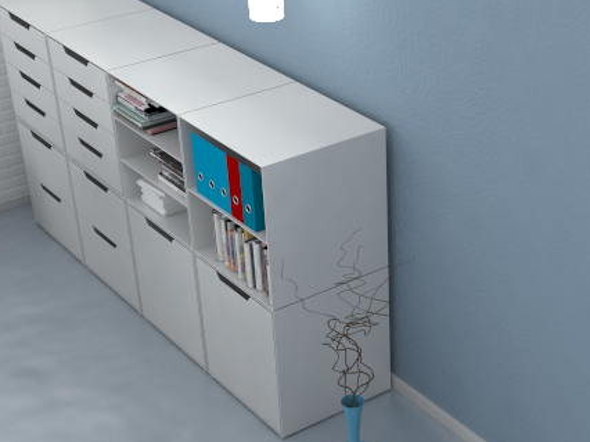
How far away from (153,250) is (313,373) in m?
0.97

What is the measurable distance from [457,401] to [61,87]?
224cm

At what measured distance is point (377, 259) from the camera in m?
4.62

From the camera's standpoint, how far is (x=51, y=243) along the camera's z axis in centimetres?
621

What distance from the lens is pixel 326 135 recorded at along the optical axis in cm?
437

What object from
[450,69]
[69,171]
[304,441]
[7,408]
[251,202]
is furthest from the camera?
[69,171]

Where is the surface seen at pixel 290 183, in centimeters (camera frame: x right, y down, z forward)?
(-1, -13, 426)

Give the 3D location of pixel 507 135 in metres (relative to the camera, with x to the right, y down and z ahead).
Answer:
(0.68, -0.27, 3.89)

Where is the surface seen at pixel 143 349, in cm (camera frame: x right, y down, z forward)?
(-65, 55, 531)

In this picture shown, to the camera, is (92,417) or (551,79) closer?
(551,79)

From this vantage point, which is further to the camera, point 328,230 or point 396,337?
point 396,337

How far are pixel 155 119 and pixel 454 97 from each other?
4.45ft

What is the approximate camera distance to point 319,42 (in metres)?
4.68

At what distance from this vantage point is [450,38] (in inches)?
157

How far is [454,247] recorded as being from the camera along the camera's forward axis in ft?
14.2

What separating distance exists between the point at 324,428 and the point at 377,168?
1049 mm

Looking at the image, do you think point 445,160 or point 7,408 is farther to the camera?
point 7,408

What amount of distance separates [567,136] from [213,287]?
1681 mm

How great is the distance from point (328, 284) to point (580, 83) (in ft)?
4.49

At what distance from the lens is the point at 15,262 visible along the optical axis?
6.05 m

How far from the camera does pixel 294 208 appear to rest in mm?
4305

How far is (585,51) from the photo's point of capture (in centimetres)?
349

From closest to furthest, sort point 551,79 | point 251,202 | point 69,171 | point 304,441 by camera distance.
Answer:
point 551,79
point 251,202
point 304,441
point 69,171
